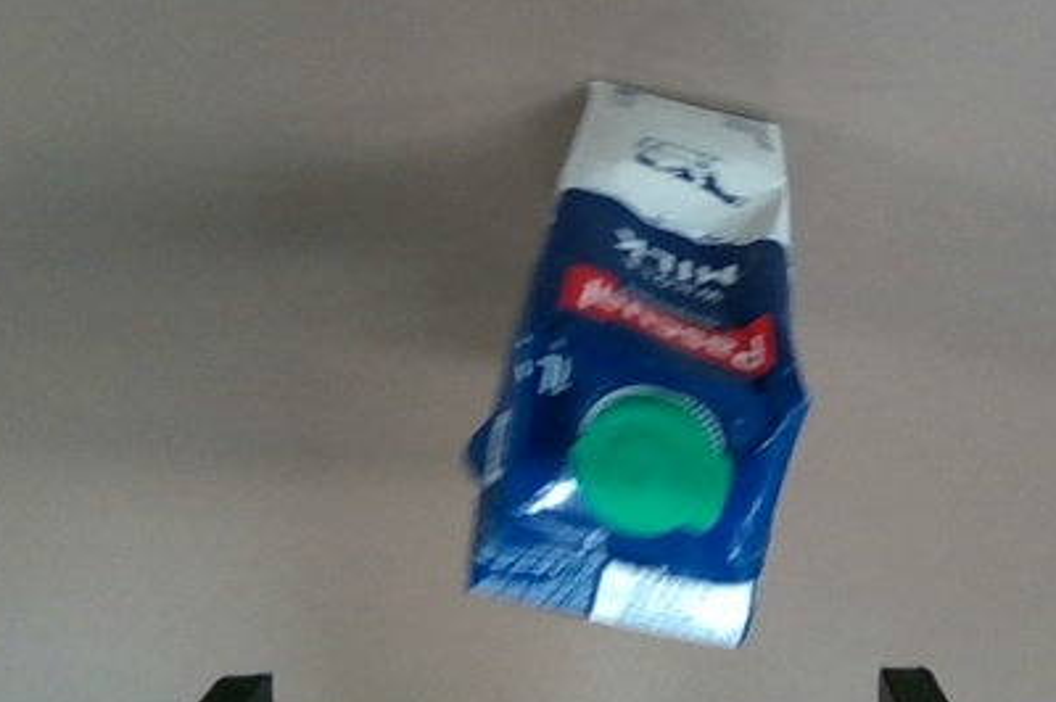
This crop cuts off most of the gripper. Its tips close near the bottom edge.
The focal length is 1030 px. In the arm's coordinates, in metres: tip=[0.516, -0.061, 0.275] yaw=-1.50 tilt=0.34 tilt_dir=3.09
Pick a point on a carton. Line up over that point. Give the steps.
Carton: at (642, 378)
Where the gripper would land: (607, 437)
Error right in the image ≈ 0.008 m
Error up in the image ≈ 0.006 m
Image right, in the arm's axes = (cos(yaw), sin(yaw)) = (cos(-1.50), sin(-1.50)) = (0.071, -0.997)
Image up, in the arm's axes = (-sin(yaw), cos(yaw)) = (0.997, 0.071)
Move = error right × image right + error up × image up = 0.008 × (0.071, -0.997) + 0.006 × (0.997, 0.071) = (0.007, -0.008) m
New position = tip + move = (0.516, -0.061) + (0.007, -0.008) = (0.523, -0.069) m
Distance to move = √(0.007² + (-0.008)²) = 0.011 m
Lined up before the move (within 0.02 m)? 0.011 < 0.02, so yes
